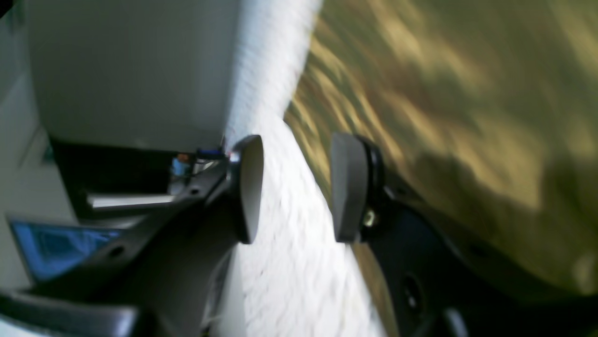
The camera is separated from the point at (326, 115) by 12 inches.
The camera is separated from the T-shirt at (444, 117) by 7 inches.
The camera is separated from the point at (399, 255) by 3 inches.
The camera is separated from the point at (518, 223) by 5 inches.
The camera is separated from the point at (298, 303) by 13 inches.
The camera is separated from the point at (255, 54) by 23 inches.
